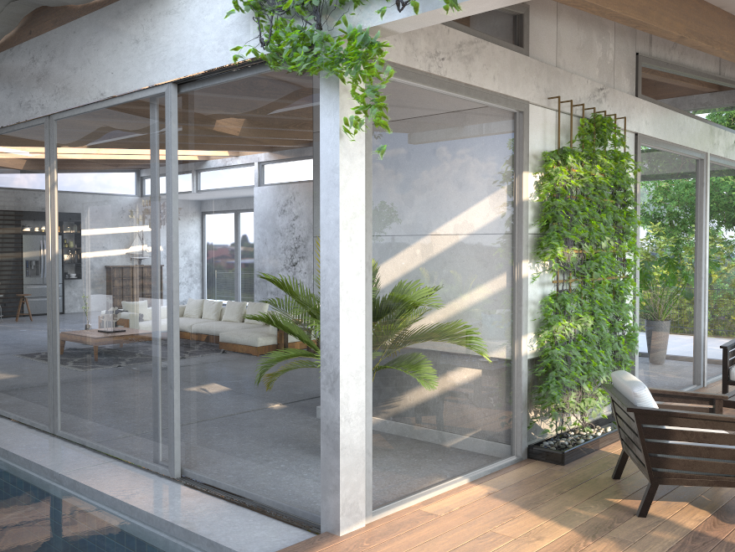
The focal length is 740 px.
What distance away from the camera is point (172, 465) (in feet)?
16.9

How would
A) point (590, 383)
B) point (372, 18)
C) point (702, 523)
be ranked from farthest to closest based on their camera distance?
point (590, 383) > point (702, 523) > point (372, 18)

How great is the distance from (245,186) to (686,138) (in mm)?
5292

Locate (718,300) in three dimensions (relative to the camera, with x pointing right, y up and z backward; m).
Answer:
(4.22, -0.29, -8.97)

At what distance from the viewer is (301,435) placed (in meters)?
4.39

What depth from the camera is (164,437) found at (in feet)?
17.1

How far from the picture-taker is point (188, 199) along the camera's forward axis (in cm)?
509

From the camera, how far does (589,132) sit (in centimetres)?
617

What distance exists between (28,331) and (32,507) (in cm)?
230

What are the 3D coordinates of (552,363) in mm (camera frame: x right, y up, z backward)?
(1391, -662, -5612)

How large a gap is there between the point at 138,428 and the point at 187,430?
51 cm

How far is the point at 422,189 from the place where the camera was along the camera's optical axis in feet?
15.2

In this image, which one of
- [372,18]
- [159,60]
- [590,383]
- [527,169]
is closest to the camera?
[372,18]

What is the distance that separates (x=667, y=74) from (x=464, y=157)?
3.80 m

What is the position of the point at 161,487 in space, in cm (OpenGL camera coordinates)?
(-139, -142, -499)

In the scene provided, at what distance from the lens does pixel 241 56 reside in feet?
14.2

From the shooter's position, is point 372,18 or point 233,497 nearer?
point 372,18

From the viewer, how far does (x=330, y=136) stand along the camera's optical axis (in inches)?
159

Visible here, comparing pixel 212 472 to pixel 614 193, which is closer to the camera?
pixel 212 472

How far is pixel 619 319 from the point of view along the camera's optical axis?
6.45m

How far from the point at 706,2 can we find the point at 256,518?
19.4ft

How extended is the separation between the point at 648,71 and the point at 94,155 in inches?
204

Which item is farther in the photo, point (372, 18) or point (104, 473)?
point (104, 473)
